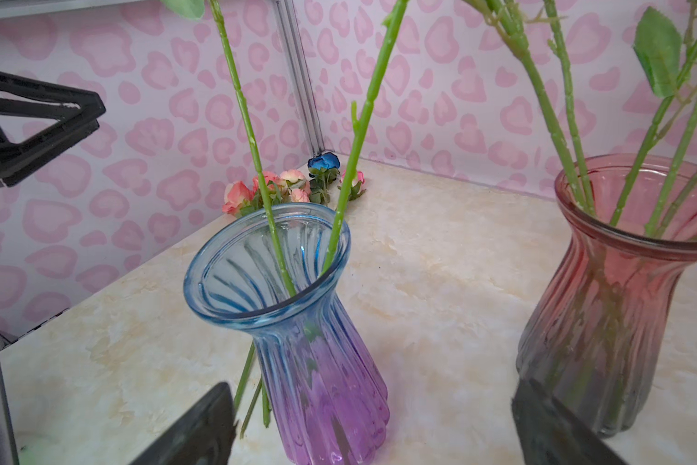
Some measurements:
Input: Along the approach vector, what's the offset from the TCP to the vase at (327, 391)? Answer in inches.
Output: ~3.4 in
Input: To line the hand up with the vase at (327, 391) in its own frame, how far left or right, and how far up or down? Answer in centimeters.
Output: left by 3.3 cm, down by 11.4 cm
